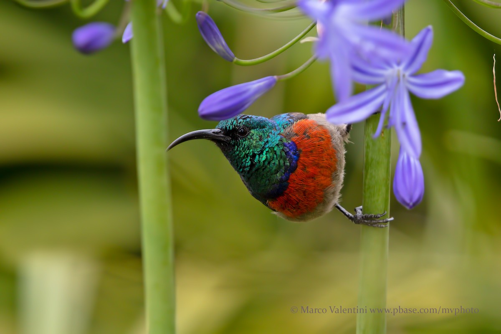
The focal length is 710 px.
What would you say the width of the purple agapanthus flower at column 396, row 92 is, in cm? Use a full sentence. Measured across, the purple agapanthus flower at column 396, row 92 comes to 5.8 cm.
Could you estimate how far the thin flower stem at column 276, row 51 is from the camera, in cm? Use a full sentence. The distance from the camera to the thin flower stem at column 276, row 51 is 33.2 cm.
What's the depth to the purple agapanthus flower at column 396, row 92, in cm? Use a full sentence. The camera sees the purple agapanthus flower at column 396, row 92 at a depth of 31.3 cm.
